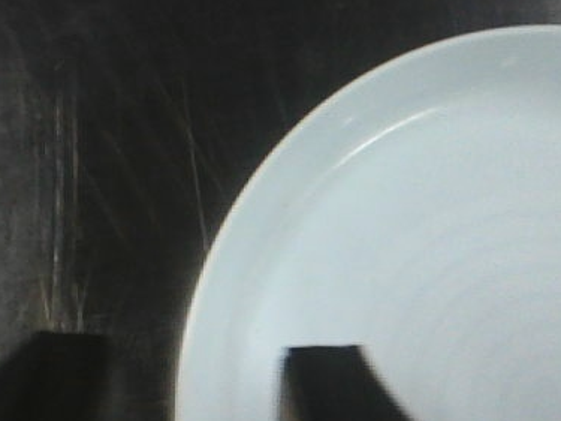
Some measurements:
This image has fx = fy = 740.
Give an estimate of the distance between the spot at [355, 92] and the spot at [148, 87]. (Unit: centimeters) approx 5.3 centimeters
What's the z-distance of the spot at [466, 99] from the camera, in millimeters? About 197 millimeters.
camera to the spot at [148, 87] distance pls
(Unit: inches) The spot at [148, 87] sits about 7.6 inches away.
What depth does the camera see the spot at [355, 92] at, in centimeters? Depth: 18.8 centimeters.
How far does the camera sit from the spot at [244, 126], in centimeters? I'd estimate 19.5 centimeters.
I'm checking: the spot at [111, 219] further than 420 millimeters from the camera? no
